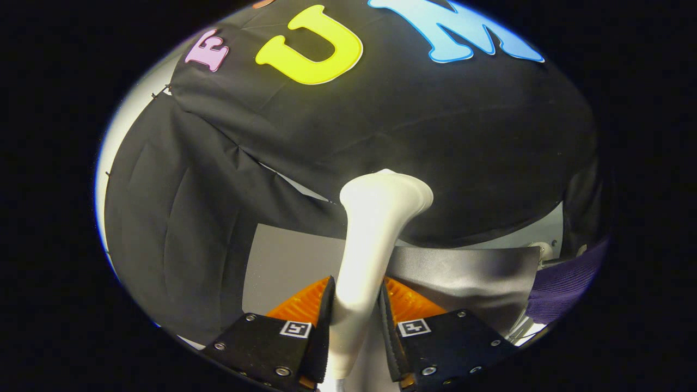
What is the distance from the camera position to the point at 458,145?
44.2cm

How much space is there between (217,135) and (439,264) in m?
0.94

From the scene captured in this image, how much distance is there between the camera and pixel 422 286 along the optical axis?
135 mm

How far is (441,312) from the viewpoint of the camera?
0.242 feet

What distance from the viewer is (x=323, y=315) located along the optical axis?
0.265 feet

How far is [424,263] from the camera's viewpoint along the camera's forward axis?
14.4 centimetres

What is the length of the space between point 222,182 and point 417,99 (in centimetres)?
86.8

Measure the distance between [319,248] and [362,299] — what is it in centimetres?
15.0

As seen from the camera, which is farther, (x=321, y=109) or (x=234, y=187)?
(x=234, y=187)

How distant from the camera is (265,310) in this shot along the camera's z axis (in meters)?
0.28

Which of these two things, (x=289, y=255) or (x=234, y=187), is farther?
(x=234, y=187)

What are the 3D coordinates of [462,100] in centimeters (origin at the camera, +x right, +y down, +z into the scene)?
(29.6, -31.8, 33.3)

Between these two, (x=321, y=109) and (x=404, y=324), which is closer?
(x=404, y=324)

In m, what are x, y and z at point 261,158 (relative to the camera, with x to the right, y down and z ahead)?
(-0.431, -0.240, 0.736)

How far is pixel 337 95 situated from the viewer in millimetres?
454

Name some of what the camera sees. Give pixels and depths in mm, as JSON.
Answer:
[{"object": "booth wall", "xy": [462, 147], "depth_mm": 437}, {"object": "garment steamer", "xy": [370, 245], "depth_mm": 129}]

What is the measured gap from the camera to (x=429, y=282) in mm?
134

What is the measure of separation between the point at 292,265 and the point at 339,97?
530mm
